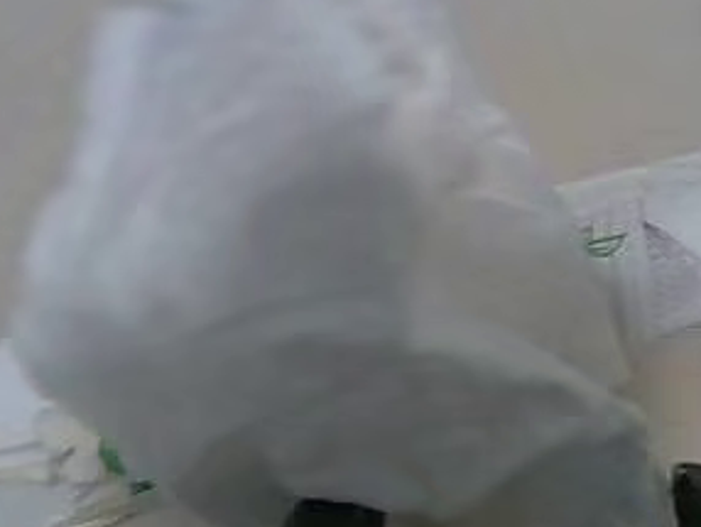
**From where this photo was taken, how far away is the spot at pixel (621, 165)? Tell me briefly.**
The z-distance from the camera to the spot at pixel (621, 165) is 0.139 m.

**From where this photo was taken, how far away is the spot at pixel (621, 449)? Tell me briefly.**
The z-distance from the camera to the spot at pixel (621, 449) is 0.094 m.

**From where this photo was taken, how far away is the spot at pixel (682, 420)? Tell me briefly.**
The z-distance from the camera to the spot at pixel (682, 420) is 0.119 m.

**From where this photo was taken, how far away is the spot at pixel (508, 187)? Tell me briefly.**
The z-distance from the camera to the spot at pixel (508, 187) is 0.108 m.

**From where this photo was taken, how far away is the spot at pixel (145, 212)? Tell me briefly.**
The z-distance from the camera to the spot at pixel (145, 212) is 0.094 m.

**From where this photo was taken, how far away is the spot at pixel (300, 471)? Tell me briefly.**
The z-distance from the camera to the spot at pixel (300, 471) is 0.093 m.

